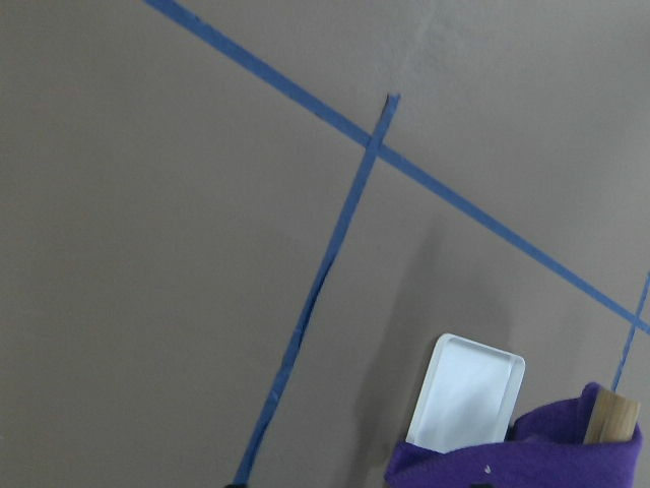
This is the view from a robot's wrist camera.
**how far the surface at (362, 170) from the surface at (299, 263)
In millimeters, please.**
Estimated: 81 millimeters.

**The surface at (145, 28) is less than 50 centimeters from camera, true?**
yes

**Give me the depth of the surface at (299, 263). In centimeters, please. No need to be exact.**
Roughly 32 centimeters.

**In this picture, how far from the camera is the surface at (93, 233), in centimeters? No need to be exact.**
25 centimeters.

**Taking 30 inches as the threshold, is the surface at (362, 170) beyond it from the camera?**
no

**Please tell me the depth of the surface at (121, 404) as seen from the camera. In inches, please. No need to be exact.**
10 inches.

